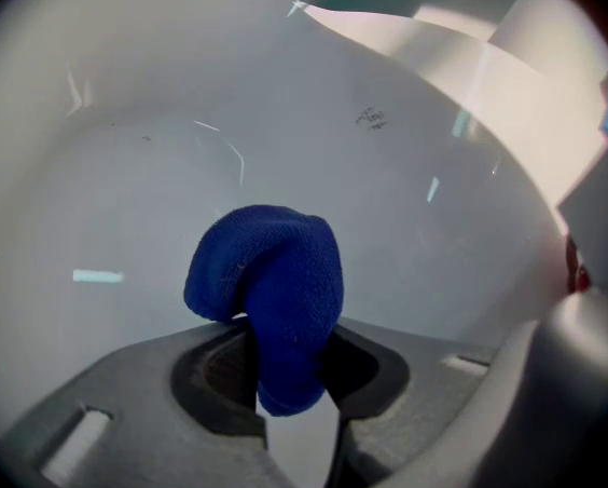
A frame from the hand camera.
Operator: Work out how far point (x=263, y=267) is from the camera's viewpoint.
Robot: Approximately 7.3 cm.
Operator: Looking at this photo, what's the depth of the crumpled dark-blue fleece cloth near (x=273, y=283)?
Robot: 7.4 cm, roughly.
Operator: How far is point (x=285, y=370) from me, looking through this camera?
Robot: That's 7.6 cm.
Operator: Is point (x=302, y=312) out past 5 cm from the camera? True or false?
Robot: True
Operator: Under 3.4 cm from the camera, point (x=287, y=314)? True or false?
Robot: False
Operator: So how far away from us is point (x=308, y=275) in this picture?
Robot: Looks like 7.1 cm.
